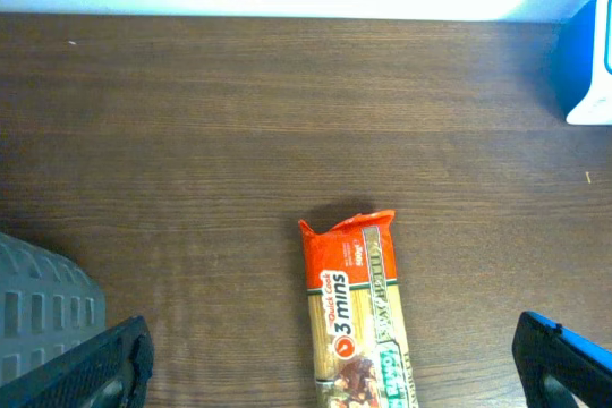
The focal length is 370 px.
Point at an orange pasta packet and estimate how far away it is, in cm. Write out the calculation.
Location: (363, 368)
Edges: (311, 319), (400, 308)
Span in pixels = √((400 - 311)² + (319 - 308)²) = 90 px
Actual span ≈ 7.9 cm
Distance from the camera = focal length × actual span / span in pixels = 370 × 7.9 / 90 = 32.5 cm
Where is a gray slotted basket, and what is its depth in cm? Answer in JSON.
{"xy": [37, 300], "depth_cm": 23.2}
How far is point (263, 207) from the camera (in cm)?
37.6
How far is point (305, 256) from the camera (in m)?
0.346
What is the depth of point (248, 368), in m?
0.337
